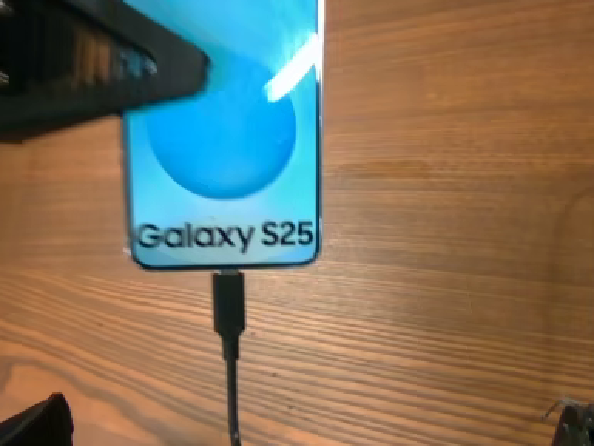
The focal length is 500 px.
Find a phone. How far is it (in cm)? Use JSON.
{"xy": [222, 145], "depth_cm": 17.3}
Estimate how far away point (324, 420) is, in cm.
39.7
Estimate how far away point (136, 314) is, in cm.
52.1
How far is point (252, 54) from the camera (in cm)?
16.9
